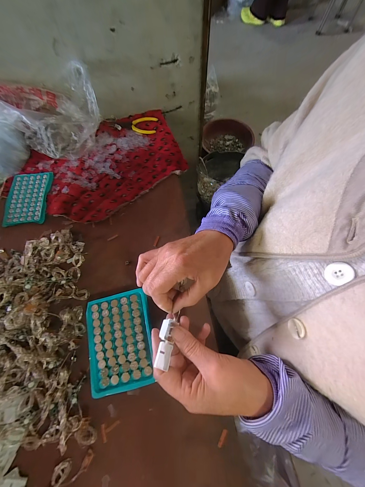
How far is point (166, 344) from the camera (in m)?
0.22
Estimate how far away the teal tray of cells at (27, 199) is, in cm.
40.7
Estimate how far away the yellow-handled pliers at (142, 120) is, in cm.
46.6
